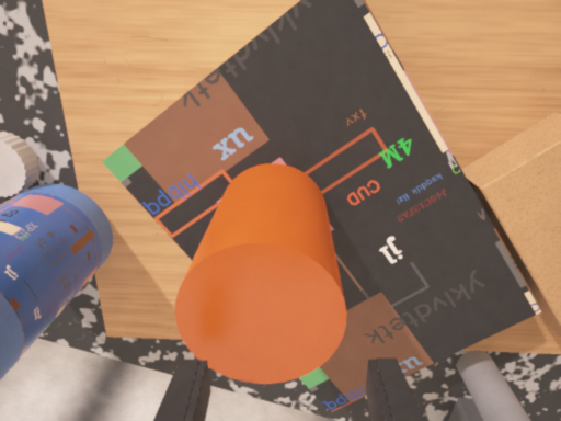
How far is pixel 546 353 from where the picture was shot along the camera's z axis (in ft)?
0.86

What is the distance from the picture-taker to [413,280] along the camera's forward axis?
0.688ft

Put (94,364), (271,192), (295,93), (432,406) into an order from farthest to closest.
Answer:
(94,364) > (432,406) > (295,93) > (271,192)

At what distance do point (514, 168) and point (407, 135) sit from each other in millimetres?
55

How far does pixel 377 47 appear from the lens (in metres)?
0.17

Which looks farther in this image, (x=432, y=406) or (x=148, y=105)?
(x=432, y=406)

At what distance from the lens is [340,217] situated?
7.75 inches

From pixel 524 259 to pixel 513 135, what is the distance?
65mm

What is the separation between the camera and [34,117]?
21.2cm

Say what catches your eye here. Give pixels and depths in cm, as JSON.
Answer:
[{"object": "book", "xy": [367, 179], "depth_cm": 18.9}, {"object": "cap", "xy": [16, 165], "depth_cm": 20.9}, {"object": "cylinder", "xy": [264, 281], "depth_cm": 11.6}]

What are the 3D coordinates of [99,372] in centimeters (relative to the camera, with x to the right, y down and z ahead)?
(-31.0, 27.6, 66.6)

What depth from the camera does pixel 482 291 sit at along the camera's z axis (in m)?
0.21

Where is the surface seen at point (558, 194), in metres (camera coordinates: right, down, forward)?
(0.134, -0.008, 0.188)

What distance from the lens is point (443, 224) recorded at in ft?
0.64

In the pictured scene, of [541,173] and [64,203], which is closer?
[541,173]

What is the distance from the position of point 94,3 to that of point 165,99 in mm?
53

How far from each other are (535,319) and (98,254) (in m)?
0.27

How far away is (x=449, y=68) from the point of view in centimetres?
19.5
